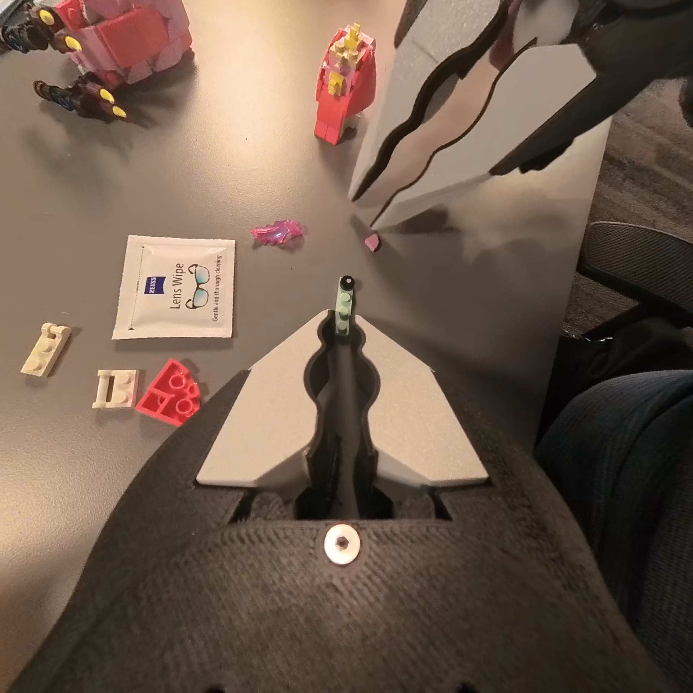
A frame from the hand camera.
How much farther off is the point at (692, 330) than the point at (498, 142)?
=> 89.6 cm
depth of the point at (430, 310)
=> 16.6 cm
how far between the point at (692, 330) and the point at (566, 7)
=> 145.4 cm
Which has more distance from the camera: the point at (443, 63) or the point at (484, 209)?
=> the point at (484, 209)
How far is the point at (326, 198) from where the picture was taken?
=> 17.4 cm
At what distance from the camera does the point at (566, 7) appear?
=> 10.7 cm
